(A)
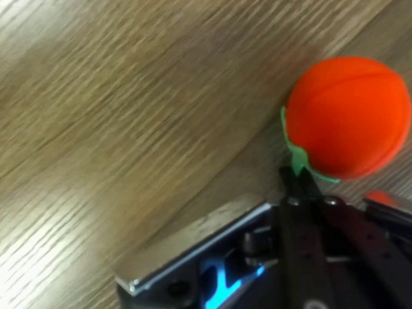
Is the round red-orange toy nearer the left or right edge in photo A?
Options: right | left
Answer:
right
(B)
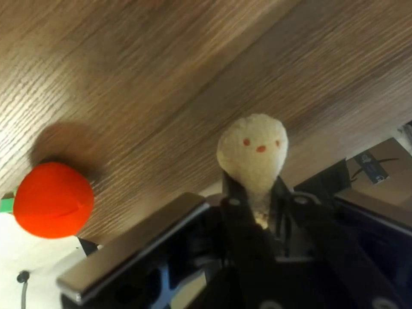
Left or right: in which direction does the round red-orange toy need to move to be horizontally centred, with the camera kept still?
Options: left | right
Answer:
right
